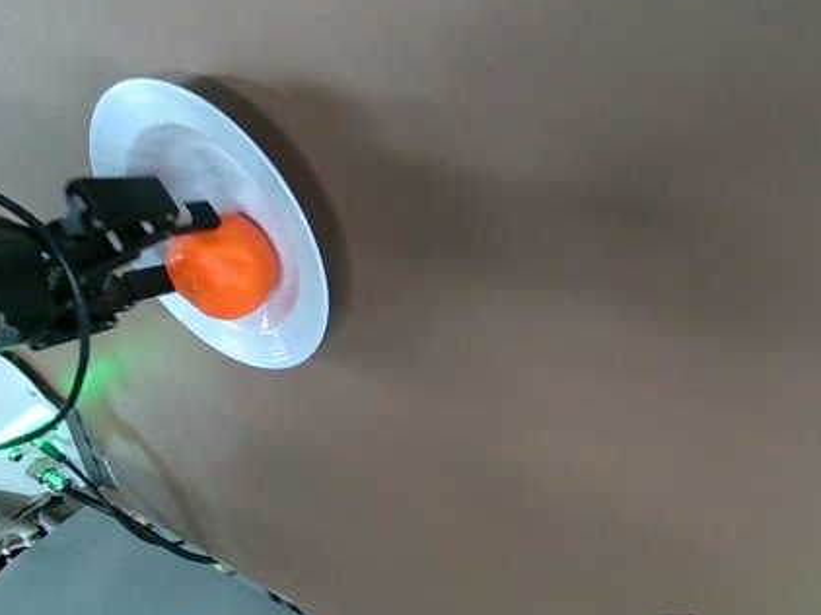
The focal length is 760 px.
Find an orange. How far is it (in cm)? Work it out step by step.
Location: (224, 269)
Opposite edges: (179, 292), (271, 245)
Span in the image = sqrt((271 - 179)^2 + (292 - 245)^2) = 103 px
Actual span: about 7.0 cm
Depth = focal length * actual span / span in the image = 760 * 7.0 / 103 = 51.7 cm
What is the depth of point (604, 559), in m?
0.544
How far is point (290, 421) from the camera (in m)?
0.672
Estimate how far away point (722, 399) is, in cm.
41.0
